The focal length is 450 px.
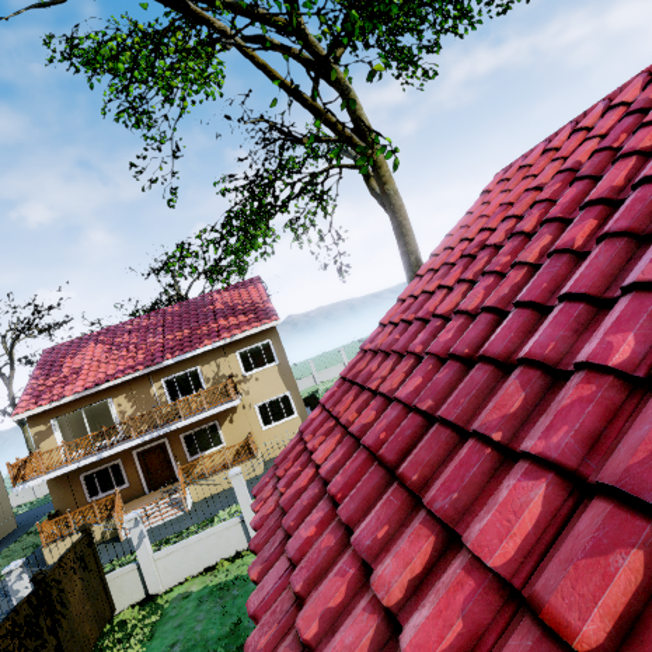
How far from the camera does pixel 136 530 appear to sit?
13.8m

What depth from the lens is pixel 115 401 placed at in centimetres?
2345

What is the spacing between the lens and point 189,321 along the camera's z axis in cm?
2622

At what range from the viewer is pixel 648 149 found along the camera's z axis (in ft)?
10.5

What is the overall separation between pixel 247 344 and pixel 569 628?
2359cm

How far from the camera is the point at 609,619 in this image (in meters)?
1.41

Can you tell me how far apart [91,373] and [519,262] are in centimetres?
2435

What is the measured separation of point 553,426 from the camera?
206 cm

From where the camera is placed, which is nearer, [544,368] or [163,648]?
[544,368]

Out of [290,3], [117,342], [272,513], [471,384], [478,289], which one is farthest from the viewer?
[117,342]

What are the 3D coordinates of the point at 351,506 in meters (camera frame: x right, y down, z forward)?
(0.18, 1.28, 3.38)

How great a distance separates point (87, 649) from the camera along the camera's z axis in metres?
11.9

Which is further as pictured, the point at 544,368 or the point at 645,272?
the point at 544,368

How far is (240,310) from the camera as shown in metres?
25.8

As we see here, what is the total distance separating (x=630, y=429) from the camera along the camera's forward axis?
173cm

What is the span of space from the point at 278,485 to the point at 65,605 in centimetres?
953

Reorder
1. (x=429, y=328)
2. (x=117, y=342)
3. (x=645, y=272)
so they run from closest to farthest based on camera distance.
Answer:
(x=645, y=272)
(x=429, y=328)
(x=117, y=342)

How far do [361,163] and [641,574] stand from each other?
8.63 meters

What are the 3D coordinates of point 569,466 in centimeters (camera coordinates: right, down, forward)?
(101, 57, 192)

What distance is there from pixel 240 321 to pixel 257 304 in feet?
5.54

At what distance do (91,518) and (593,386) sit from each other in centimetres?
2413

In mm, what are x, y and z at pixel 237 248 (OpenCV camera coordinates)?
(-4307, -3846, 21563)

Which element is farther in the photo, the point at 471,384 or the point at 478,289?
the point at 478,289
